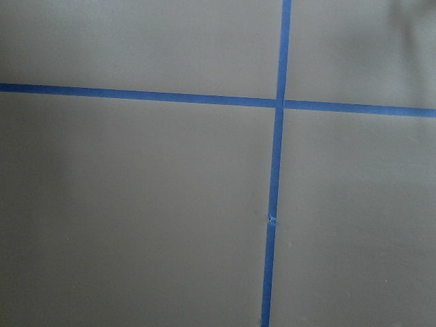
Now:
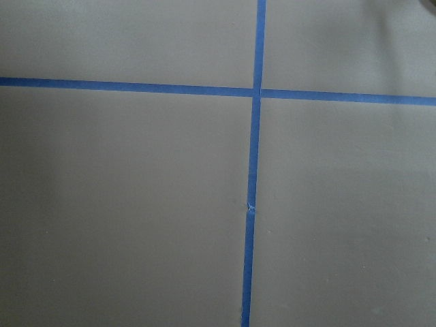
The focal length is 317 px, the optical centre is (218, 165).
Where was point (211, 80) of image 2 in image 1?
[234, 90]
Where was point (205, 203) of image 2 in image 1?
[226, 213]
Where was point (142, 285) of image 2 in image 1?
[161, 294]
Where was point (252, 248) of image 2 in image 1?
[272, 259]
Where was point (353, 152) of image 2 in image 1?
[376, 165]
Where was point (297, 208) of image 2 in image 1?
[318, 220]
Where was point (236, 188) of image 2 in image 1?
[257, 199]
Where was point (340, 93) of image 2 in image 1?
[365, 105]
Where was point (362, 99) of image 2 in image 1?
[386, 111]
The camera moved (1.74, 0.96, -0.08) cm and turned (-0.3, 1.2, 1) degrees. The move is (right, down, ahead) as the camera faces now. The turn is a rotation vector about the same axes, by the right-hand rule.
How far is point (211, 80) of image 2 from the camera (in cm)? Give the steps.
Same point in image 1: (234, 90)
Lens distortion: small
With the camera's turn undone = (234, 90) rotated by (0.3, -1.2, -1) degrees = (226, 88)
Disparity in x = 226 - 211 = 15 px
Pixels from centre = 226 - 218 = 8 px
Depth = (focal length * move right - pixels from centre * move ahead) / disparity = (317 * 1.74 - 8 * (-0.08)) / 15 = (551.58 - (-0.64)) / 15 = 552.22 / 15 = 36.8 cm
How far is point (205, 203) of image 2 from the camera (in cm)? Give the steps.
Same point in image 1: (226, 213)
Lens distortion: small
With the camera's turn undone = (226, 213) rotated by (0.3, -1.2, -1) degrees = (220, 211)
Disparity in x = 220 - 205 = 15 px
Pixels from centre = 220 - 218 = 2 px
Depth = (focal length * move right - pixels from centre * move ahead) / disparity = (317 * 1.74 - 2 * (-0.08)) / 15 = (551.58 - (-0.16)) / 15 = 551.74 / 15 = 36.8 cm
